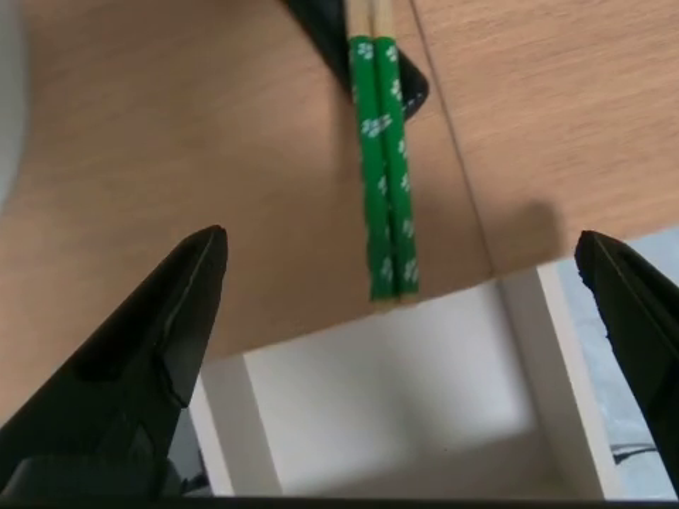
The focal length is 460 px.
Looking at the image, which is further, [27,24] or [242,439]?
[242,439]

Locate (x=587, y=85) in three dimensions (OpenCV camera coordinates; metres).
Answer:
(0.086, -0.059, 0.154)

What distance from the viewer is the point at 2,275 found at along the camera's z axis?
16.2 cm

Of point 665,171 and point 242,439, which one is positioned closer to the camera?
point 665,171

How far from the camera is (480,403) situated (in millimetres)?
502

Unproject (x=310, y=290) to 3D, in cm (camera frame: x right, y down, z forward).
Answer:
(-0.9, 1.2, 15.3)

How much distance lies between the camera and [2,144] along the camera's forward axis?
0.161 meters

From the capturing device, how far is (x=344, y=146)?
158 mm

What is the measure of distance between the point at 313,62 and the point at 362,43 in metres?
0.025

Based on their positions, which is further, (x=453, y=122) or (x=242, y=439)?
(x=242, y=439)

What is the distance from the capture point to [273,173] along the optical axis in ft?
0.519

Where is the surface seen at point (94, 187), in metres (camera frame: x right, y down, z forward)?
(-0.082, -0.023, 0.161)

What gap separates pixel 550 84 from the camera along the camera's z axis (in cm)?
15.5

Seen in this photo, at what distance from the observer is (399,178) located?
5.44 inches

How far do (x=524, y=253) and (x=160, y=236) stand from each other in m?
0.121

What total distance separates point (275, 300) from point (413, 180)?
0.061 metres

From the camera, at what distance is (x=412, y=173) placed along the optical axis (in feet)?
0.508

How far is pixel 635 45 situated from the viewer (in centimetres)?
15.4

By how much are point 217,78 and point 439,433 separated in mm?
462

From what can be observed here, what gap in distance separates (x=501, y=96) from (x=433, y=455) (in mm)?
460

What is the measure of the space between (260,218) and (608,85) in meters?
0.129
